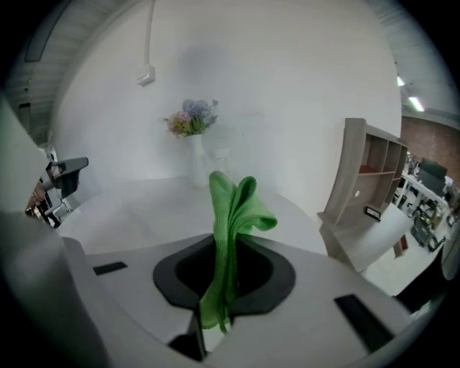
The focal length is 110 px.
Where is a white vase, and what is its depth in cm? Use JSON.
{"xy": [198, 177], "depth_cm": 40.4}
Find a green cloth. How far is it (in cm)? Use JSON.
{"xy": [238, 211], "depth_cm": 10.3}
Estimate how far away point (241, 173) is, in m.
0.533
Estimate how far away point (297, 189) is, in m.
0.546
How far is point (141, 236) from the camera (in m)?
0.219
